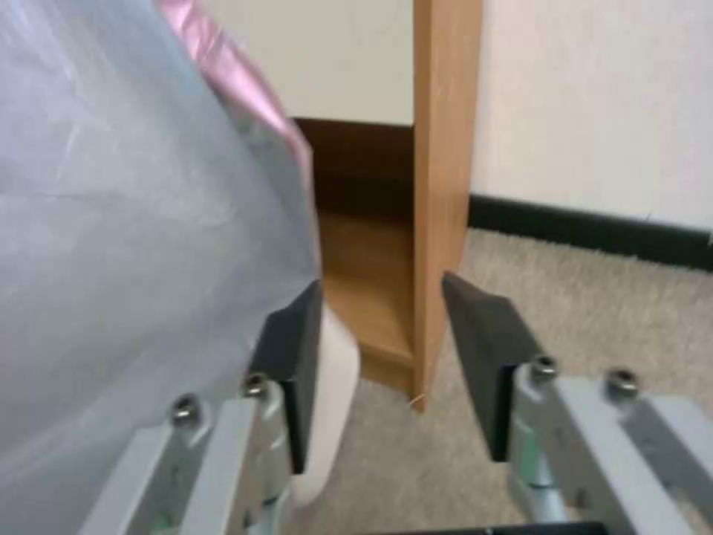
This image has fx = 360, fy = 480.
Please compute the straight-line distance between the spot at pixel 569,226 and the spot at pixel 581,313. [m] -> 0.160 m.
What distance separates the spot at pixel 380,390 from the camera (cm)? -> 48.4 cm.
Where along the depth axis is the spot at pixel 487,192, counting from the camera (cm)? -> 69.9 cm.
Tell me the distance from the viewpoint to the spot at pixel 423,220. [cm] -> 37.4 cm.
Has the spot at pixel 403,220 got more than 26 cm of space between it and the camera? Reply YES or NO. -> YES.
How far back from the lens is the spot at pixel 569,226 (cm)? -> 66.6 cm.
